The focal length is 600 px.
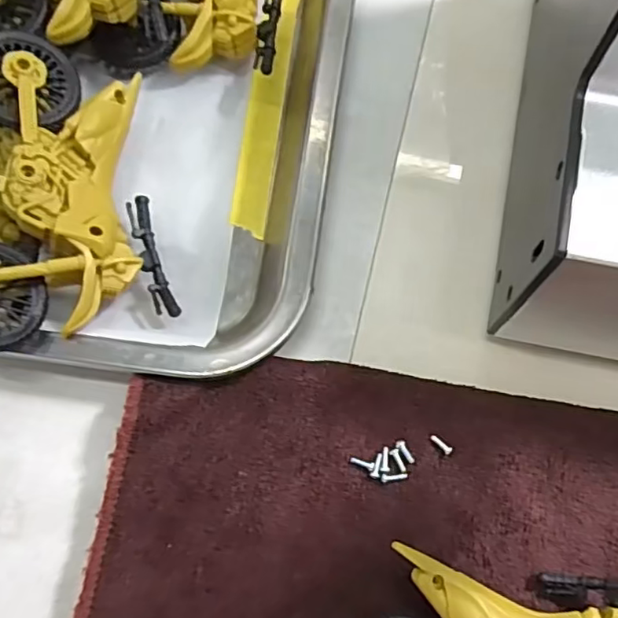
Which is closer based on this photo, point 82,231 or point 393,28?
point 82,231

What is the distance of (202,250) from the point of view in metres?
0.257

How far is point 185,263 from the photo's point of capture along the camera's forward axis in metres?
0.253

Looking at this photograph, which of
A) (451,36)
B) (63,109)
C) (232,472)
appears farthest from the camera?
(451,36)

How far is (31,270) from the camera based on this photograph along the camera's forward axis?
0.715 ft

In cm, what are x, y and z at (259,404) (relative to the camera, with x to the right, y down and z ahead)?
(-1.9, 3.7, 22.8)

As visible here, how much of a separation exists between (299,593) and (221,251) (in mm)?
139

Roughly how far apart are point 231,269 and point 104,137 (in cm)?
6.7

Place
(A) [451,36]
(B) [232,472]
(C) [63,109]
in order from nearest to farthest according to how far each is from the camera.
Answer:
1. (B) [232,472]
2. (C) [63,109]
3. (A) [451,36]

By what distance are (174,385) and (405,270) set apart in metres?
0.106

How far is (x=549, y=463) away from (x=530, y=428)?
0.015 m

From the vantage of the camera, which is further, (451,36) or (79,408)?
(451,36)

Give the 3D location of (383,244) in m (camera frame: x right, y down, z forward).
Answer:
(0.032, -0.026, 0.260)

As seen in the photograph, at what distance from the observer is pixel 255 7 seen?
277 mm

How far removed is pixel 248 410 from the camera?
22.8cm

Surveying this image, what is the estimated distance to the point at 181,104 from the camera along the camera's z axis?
0.916ft

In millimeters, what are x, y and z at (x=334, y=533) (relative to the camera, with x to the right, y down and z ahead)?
(10, 83, 213)

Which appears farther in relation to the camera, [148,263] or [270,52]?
[270,52]

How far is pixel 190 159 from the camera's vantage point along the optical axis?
271mm

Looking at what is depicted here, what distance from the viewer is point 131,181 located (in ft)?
0.870

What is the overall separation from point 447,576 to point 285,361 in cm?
9.8

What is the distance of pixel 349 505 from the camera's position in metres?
0.216

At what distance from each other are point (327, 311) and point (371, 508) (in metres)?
0.081
